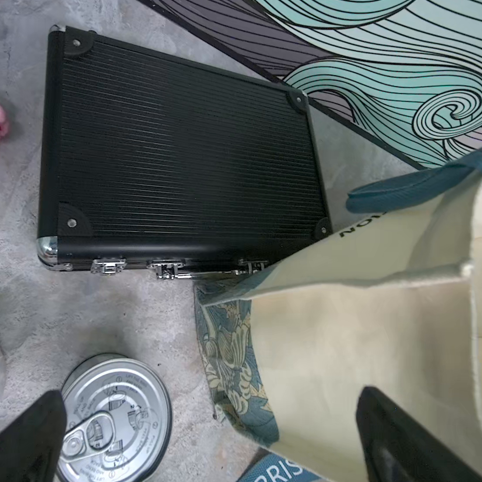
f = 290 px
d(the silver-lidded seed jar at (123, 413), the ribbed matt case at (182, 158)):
19.7 cm
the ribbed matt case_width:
28.6 cm
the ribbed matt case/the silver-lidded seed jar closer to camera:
the silver-lidded seed jar
